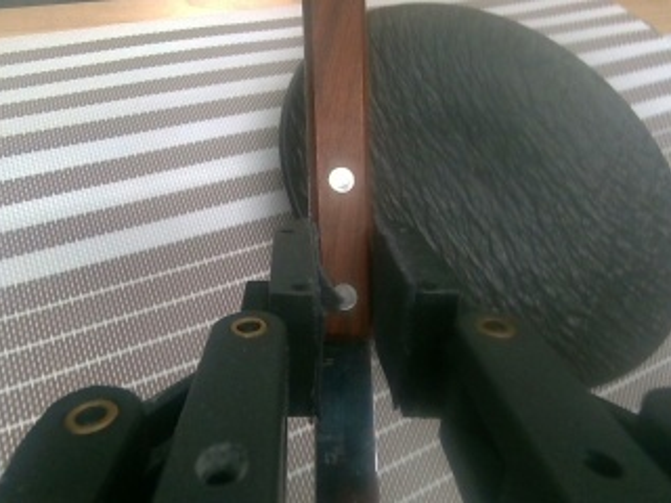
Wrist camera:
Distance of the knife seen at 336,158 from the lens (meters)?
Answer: ~0.103 meters.
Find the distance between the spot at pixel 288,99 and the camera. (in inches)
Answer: ~8.0 inches.
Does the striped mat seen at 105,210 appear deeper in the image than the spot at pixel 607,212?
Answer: Nope.
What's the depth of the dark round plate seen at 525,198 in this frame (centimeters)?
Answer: ~23.8 centimeters.
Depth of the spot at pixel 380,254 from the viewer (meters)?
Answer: ~0.098 meters.
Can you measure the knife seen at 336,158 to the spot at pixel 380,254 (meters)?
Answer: ~0.024 meters.
